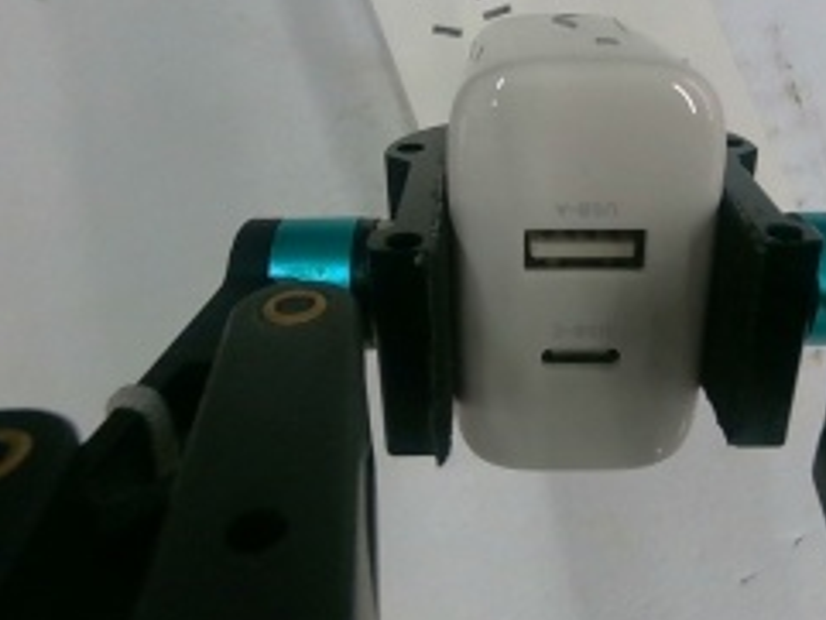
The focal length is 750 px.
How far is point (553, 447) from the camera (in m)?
0.104
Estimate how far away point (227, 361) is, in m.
0.066
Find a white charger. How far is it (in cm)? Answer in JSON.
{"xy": [584, 275], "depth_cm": 9.5}
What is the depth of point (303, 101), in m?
0.223
